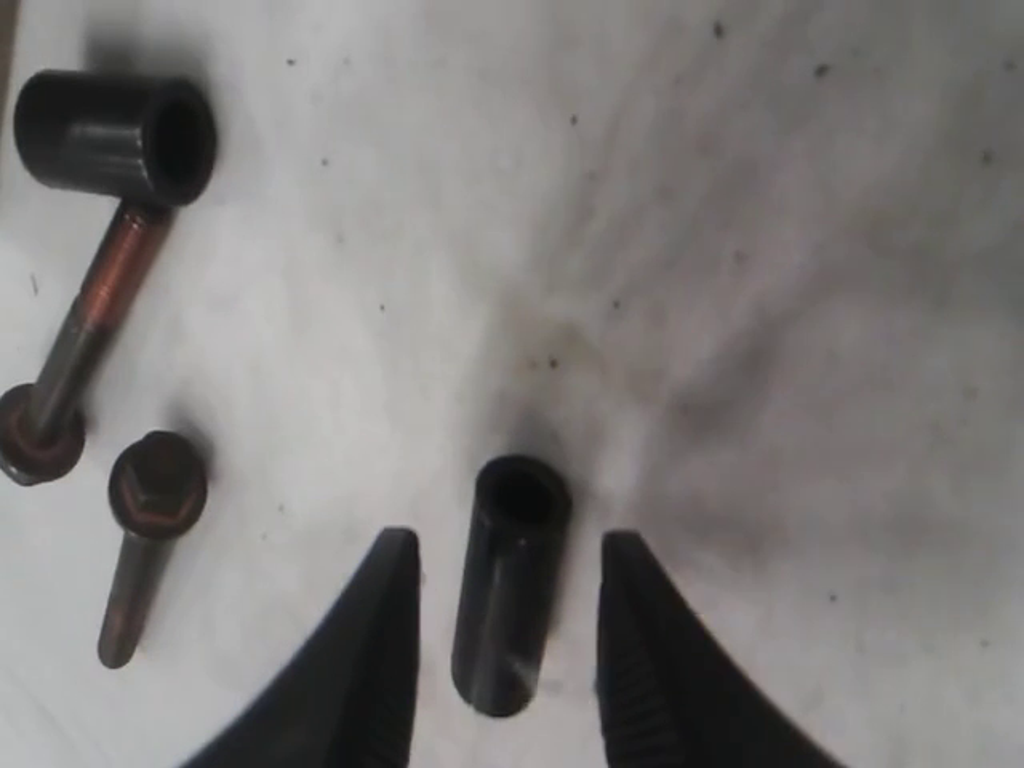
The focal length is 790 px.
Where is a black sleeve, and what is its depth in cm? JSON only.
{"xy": [509, 586], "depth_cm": 13.4}
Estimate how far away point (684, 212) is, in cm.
11.0
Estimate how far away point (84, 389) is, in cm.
17.6
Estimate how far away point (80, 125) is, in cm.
13.5
